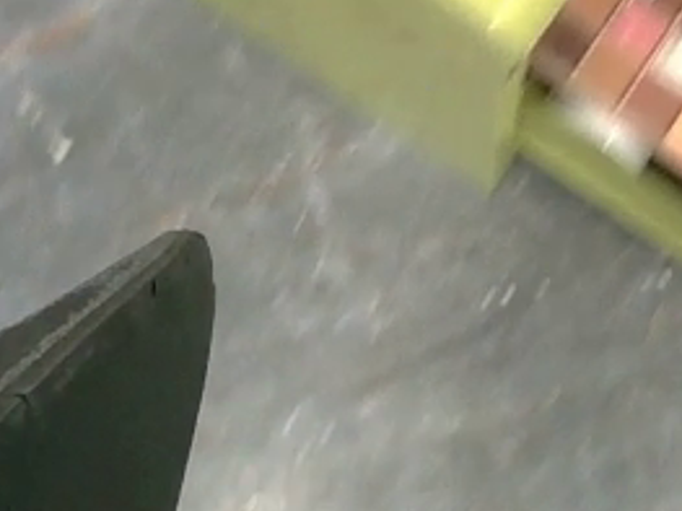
(1) Give the depth of pixel <117, 24> relative to the camera.
A) 46.6 cm
B) 81.6 cm
Solution: A)
(2) How far off is pixel <538, 268> from whoever took this picture?
A) 155.3 cm
B) 294.5 cm
C) 43.2 cm
D) 81.9 cm
Solution: C)
(3) Guess how far pixel <16, 437> is from the lens.
A) 9.3 cm
B) 4.3 cm
C) 2.0 cm
Solution: A)
(4) please estimate depth for pixel <405, 335>
A) 107.0 cm
B) 68.1 cm
C) 43.4 cm
D) 27.6 cm
Solution: C)
(5) Give me the range from the camera to pixel <335, 367>.
A) 69.6 cm
B) 43.4 cm
C) 111.4 cm
Solution: B)
